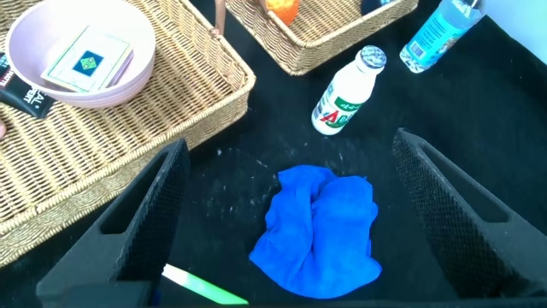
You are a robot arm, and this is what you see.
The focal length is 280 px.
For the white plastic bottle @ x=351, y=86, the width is 5 cm.
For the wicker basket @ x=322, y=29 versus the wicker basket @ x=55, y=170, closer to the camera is the wicker basket @ x=55, y=170.
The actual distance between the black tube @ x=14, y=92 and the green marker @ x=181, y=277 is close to 29 cm.
